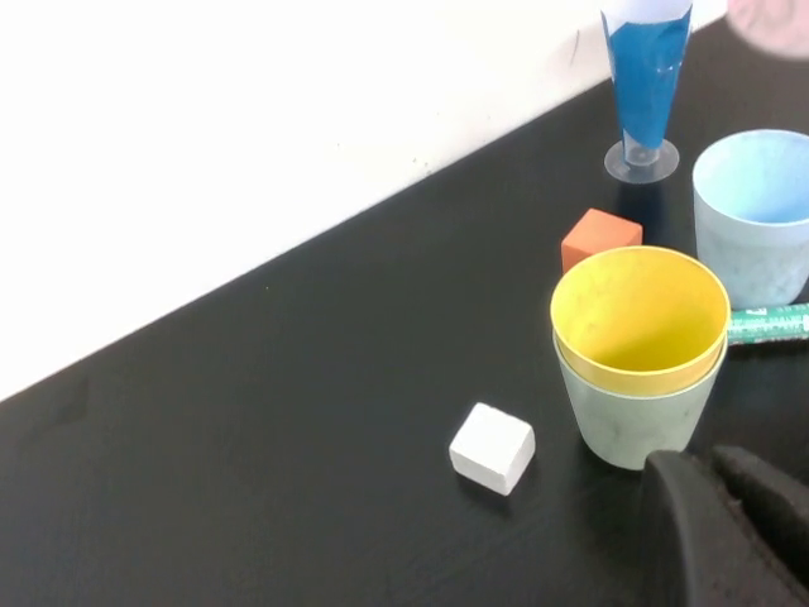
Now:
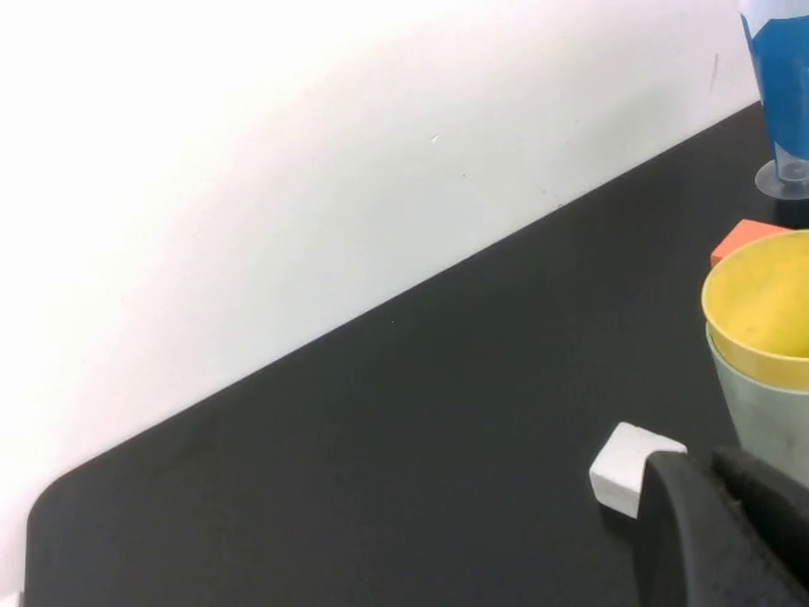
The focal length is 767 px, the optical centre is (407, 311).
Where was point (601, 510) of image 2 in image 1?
[458, 479]
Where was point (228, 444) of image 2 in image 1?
[98, 413]
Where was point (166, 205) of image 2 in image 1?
[24, 174]
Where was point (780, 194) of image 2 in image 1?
[625, 177]
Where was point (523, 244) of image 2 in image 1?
[394, 211]
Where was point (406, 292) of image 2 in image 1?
[279, 256]
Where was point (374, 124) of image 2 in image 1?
[247, 94]
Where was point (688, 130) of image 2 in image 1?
[548, 103]
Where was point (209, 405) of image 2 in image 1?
[75, 370]
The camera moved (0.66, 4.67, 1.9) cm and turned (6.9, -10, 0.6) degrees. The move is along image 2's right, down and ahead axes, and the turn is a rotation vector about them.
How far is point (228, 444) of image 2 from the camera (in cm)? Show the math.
Match in image 1: (98, 413)
Lens distortion: small
With the camera's turn undone = (98, 413) rotated by (-6.9, 10, -0.6) degrees = (241, 504)
Parallax in y = 504 - 444 = 60 px
Pixels from centre = 504 - 311 = 193 px
Depth = (focal length * move down - pixels from centre * move ahead) / parallax = (767 * 4.67 - 193 * 1.9) / 60 = (3581.89 - 366.7) / 60 = 3215.19 / 60 = 53.6 cm
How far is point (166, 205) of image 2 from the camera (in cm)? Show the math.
Match in image 1: (24, 174)
Lens distortion: small
With the camera's turn undone = (24, 174) rotated by (-6.9, 10, -0.6) degrees = (182, 277)
Parallax in y = 277 - 205 = 72 px
Pixels from centre = 277 - 311 = -34 px
Depth = (focal length * move down - pixels from centre * move ahead) / parallax = (767 * 4.67 - (-34) * 1.9) / 72 = (3581.89 - (-64.6)) / 72 = 3646.49 / 72 = 50.6 cm
